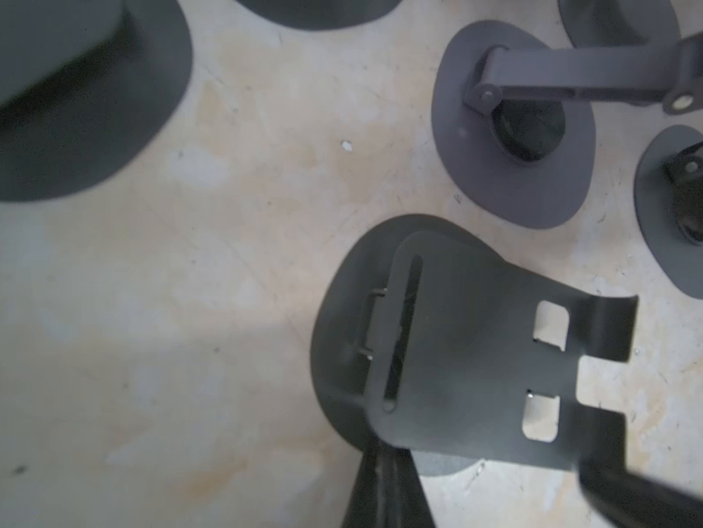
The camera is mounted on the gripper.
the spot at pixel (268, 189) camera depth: 10 cm
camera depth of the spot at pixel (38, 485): 7 cm
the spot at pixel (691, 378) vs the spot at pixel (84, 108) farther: The spot at pixel (691, 378)
